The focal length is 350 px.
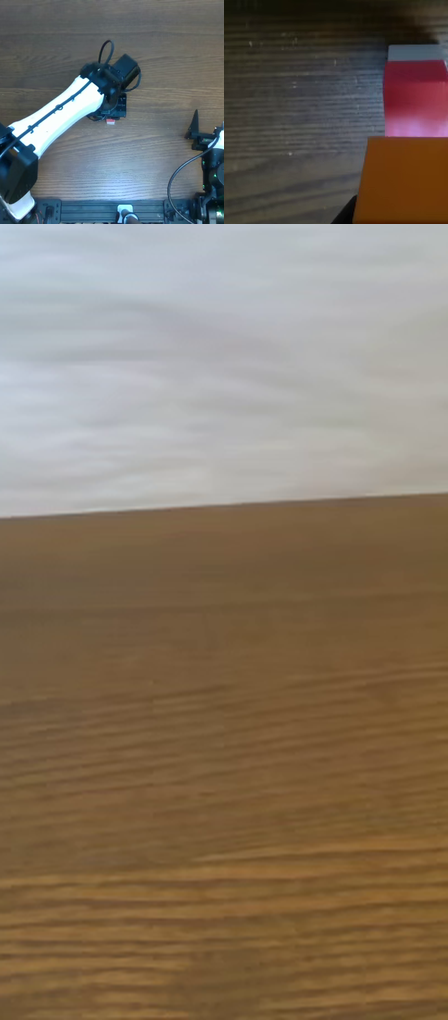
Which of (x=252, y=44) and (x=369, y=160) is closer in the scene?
(x=369, y=160)

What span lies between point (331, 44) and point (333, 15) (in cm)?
1.5

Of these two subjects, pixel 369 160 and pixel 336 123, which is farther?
pixel 336 123

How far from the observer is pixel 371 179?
8.2 cm

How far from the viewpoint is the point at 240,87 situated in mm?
194

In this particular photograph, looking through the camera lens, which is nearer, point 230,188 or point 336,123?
point 336,123

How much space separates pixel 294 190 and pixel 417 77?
0.394 ft

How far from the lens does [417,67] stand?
0.139m

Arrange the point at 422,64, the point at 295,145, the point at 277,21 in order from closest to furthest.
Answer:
the point at 422,64 → the point at 277,21 → the point at 295,145

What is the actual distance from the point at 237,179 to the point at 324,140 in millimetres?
58

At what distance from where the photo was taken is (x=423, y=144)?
0.089 meters

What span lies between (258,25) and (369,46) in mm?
54

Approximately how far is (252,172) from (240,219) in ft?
0.119

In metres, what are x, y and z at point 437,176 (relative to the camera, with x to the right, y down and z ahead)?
(0.024, 0.015, 0.080)

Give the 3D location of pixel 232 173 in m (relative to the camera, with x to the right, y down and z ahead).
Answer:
(-0.057, 0.034, 0.219)

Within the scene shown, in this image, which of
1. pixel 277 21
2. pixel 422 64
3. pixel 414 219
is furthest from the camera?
pixel 277 21

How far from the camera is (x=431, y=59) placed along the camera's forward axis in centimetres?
15.3

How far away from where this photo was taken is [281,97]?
193 millimetres

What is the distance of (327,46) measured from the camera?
17.7cm

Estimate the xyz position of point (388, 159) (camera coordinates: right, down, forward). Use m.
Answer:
(0.013, 0.012, 0.087)

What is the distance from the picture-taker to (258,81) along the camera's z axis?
19.1 centimetres

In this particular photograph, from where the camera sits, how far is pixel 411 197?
7.6 centimetres

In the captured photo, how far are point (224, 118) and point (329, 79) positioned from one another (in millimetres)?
61
